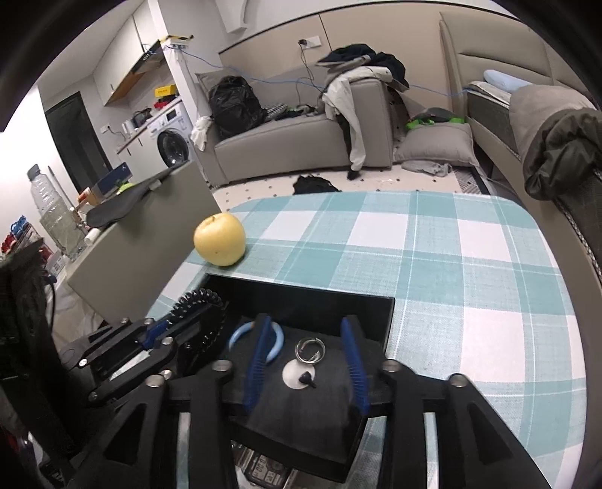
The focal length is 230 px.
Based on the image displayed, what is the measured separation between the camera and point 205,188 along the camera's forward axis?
45.2 centimetres

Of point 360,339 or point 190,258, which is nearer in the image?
point 360,339

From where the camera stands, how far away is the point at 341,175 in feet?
4.005

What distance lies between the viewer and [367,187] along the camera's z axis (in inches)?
42.43

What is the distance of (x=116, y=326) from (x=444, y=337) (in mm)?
269

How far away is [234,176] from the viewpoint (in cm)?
152.3

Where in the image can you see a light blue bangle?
[240,332]

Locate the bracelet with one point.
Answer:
[199,304]

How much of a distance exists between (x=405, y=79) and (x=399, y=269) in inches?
65.99

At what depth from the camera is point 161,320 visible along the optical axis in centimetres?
13.0

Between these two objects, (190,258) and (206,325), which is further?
(190,258)

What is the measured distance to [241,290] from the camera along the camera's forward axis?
20.4 cm

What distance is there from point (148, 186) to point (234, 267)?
235 mm

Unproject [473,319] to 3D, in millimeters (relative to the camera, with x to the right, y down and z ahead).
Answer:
(158, 56, 175)

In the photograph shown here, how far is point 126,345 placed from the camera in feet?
0.369

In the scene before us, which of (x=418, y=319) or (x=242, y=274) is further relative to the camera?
(x=242, y=274)

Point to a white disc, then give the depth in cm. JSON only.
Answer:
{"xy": [293, 375], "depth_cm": 18.6}

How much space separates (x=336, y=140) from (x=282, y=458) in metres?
1.253

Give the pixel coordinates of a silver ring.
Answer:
[309, 349]

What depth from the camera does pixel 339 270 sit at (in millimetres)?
269

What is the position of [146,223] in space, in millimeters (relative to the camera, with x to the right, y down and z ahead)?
(-292, -66, 340)
